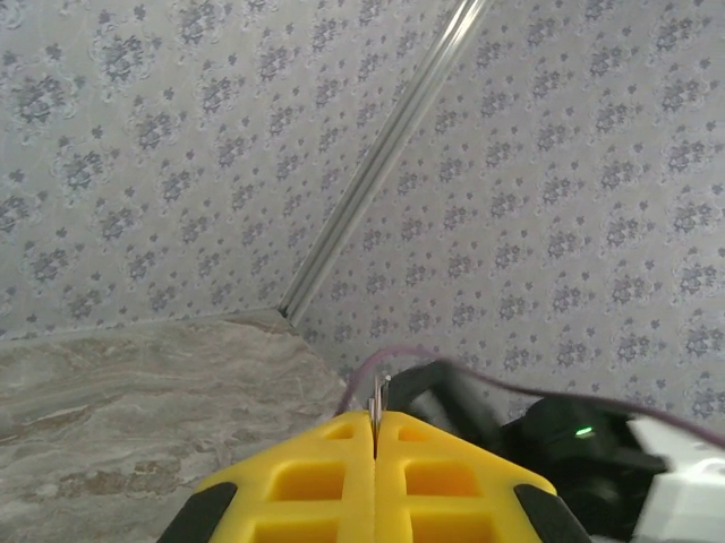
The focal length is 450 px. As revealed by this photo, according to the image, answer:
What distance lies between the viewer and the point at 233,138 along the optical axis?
601 millimetres

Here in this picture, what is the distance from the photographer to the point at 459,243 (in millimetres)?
793

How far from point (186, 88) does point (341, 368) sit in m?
0.607

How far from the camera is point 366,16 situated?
0.631 metres

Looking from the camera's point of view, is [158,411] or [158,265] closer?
[158,411]

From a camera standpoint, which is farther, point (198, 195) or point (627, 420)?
point (198, 195)

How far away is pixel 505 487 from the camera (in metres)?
0.063

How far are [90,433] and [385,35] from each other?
66.9 cm

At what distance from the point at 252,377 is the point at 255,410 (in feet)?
0.224

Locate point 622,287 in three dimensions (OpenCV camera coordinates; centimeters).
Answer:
(38.2, 2.4, 66.3)

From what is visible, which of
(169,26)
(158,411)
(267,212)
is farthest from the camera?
(267,212)

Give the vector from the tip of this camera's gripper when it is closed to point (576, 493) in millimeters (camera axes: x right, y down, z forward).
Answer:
(119, 93, 161)

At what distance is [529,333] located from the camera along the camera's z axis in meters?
0.734

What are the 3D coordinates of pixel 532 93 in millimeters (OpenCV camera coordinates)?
(269, -292, 721)

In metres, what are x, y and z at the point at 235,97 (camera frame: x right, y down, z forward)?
(-0.169, -0.222, 0.564)

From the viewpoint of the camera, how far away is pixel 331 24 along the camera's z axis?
59.8 cm

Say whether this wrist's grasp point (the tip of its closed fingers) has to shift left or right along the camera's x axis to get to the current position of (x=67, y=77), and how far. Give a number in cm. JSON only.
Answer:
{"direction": "left", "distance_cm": 28.8}

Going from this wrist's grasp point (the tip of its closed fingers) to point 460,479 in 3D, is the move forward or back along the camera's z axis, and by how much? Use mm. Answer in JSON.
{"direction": "back", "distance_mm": 23}

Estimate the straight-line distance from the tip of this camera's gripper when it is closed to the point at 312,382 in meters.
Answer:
0.708

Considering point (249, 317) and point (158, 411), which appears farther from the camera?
point (249, 317)

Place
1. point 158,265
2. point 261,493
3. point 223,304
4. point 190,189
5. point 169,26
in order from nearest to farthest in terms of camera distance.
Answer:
point 261,493 < point 169,26 < point 190,189 < point 158,265 < point 223,304

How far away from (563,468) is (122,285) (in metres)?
0.594

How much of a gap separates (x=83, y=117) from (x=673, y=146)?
2.451 feet

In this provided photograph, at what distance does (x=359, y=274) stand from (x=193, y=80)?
0.488 m

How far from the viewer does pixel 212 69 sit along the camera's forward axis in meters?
0.518

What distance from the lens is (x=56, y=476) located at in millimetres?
430

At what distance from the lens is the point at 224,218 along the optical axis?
26.98 inches
